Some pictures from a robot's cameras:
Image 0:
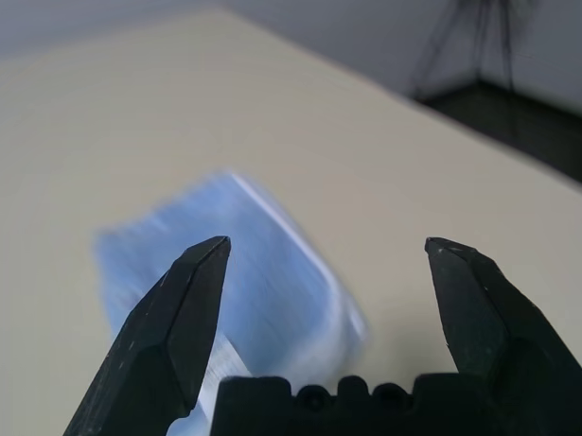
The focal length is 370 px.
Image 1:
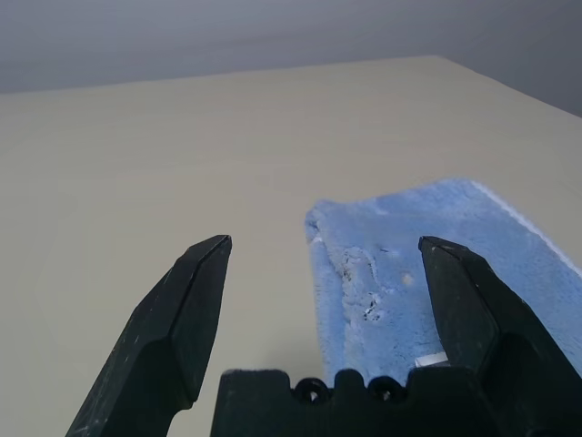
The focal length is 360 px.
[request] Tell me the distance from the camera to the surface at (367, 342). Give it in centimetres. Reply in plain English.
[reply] Somewhere near 18.3 centimeters.
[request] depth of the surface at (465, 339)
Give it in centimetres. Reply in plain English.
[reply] Around 8.8 centimeters.
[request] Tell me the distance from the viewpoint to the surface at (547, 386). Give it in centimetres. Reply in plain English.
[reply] Approximately 6.6 centimeters.
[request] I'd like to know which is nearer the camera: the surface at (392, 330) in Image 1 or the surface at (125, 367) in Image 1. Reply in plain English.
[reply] the surface at (125, 367) in Image 1
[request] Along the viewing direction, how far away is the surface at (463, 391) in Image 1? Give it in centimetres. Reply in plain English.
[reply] About 6.1 centimeters from the camera.
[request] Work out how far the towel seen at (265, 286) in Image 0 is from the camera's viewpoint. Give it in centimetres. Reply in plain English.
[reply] It's about 27.1 centimeters away.
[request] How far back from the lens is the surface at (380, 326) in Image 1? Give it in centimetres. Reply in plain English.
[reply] It's about 19.0 centimeters away.
